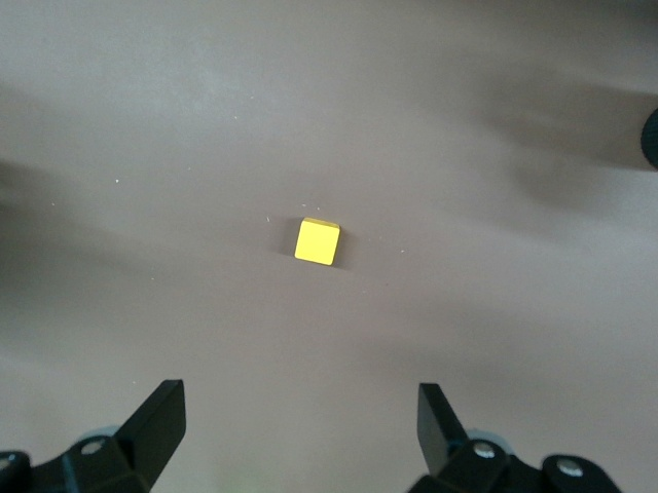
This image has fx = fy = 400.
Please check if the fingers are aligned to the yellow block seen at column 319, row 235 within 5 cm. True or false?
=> True
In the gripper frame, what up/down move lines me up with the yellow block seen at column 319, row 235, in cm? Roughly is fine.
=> up by 4
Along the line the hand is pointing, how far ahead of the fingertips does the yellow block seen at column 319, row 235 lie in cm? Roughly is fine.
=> 35
